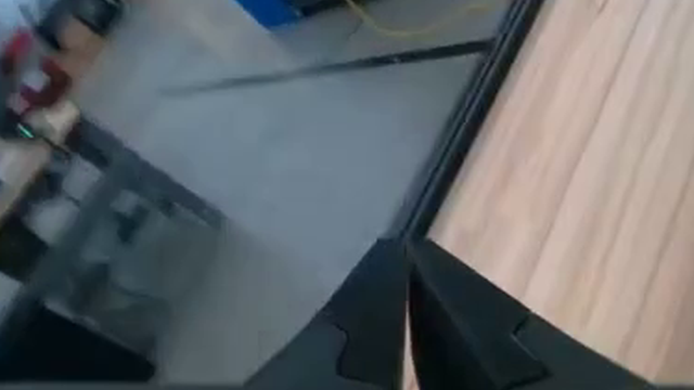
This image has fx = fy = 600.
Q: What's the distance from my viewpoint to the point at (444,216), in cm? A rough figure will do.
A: 59cm.
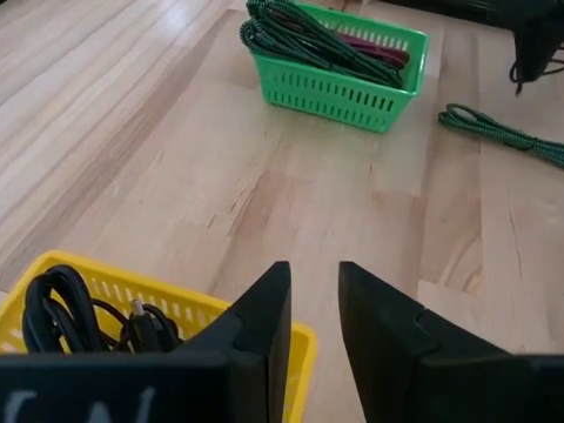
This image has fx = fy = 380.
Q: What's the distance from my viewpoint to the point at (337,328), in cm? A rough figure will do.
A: 25cm.
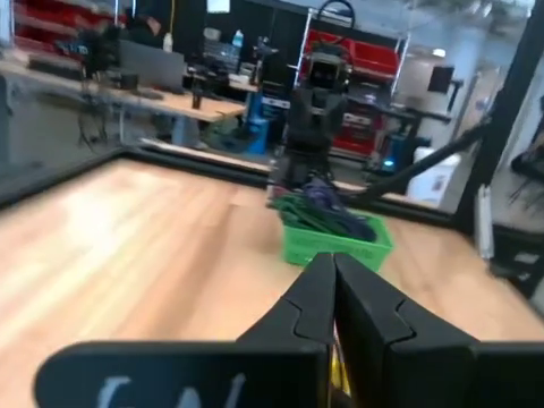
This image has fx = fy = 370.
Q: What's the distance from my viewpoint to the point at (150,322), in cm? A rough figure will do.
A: 33cm.
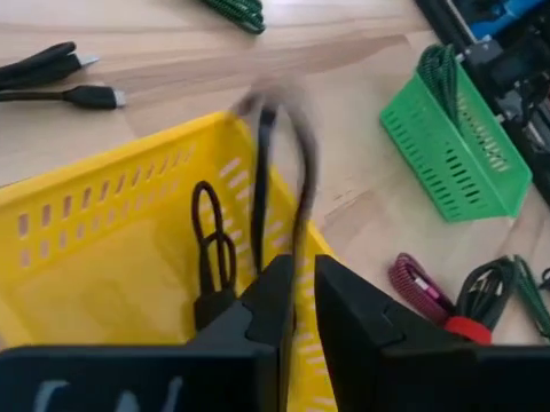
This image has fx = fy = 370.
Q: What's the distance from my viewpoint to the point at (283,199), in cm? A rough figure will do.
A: 16cm.
